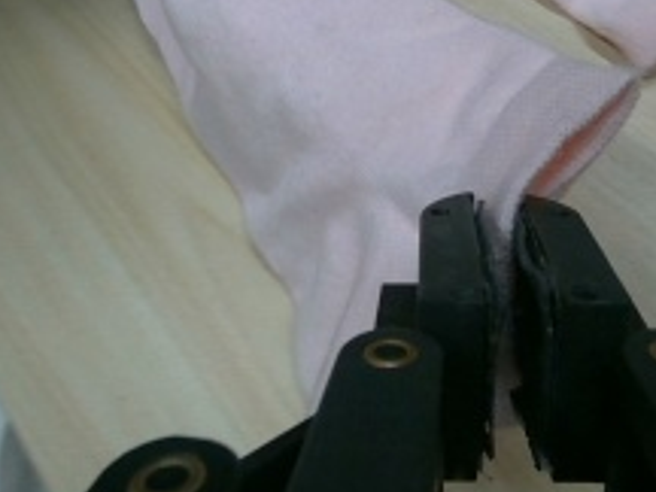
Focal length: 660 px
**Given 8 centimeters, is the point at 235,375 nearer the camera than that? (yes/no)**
No

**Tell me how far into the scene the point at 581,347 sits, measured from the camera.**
Looks like 7.0 centimeters.

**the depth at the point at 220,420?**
It's about 15.6 centimeters away.

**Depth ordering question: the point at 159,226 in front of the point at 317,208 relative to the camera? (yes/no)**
No

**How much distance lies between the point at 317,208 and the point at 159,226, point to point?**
Roughly 6.4 centimeters in a straight line.

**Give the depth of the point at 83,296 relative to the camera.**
It's roughly 18.0 centimeters from the lens.

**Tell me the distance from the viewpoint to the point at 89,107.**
Looks like 20.4 centimeters.

